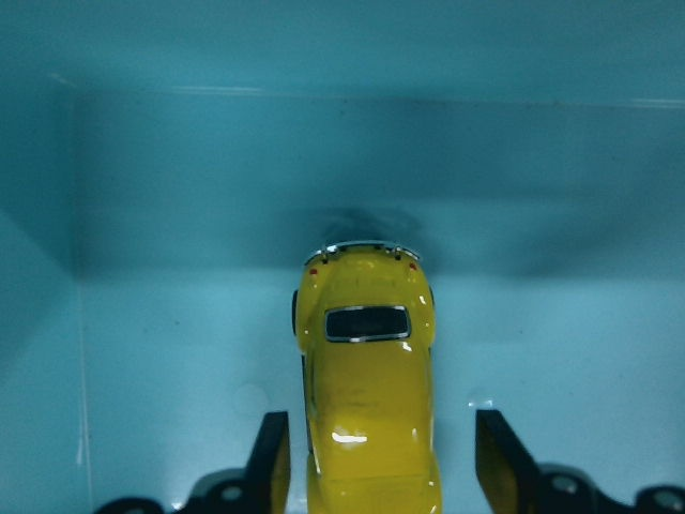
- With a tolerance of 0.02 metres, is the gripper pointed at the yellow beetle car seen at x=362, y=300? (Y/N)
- N
